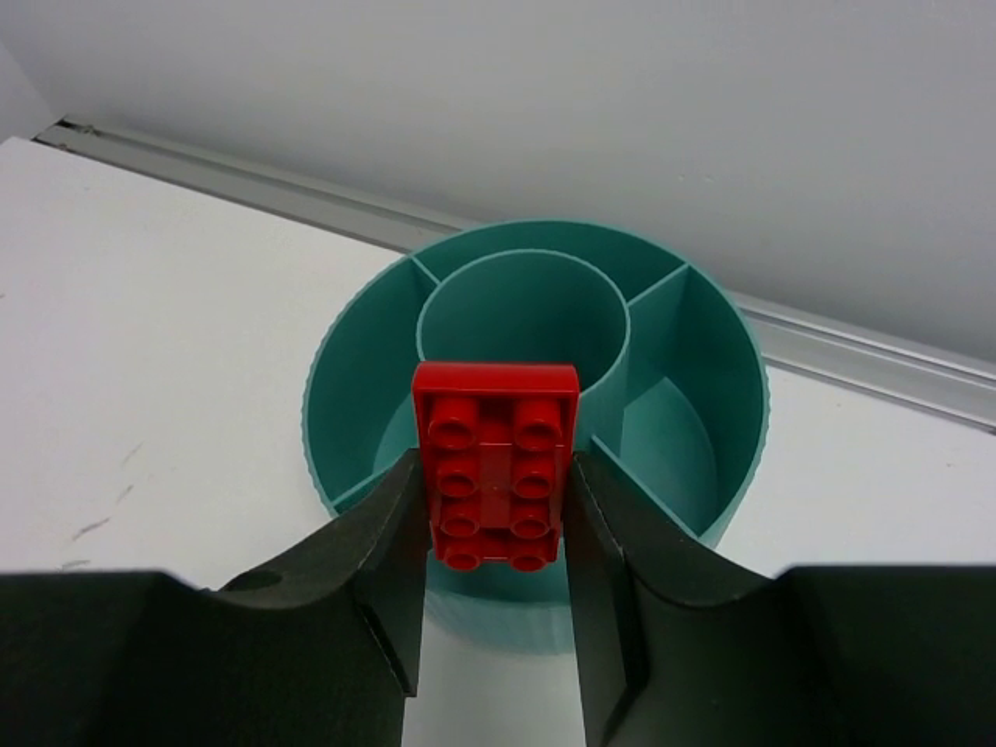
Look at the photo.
Horizontal move in the image needed to bring the bowl at (x=708, y=375) to the red brick at (x=495, y=490): left.
In this shot, the vertical image direction of the red brick at (x=495, y=490) with respect to the bowl at (x=708, y=375) is down.
toward the red brick at (x=495, y=490), the camera-relative depth direction for the bowl at (x=708, y=375): closer
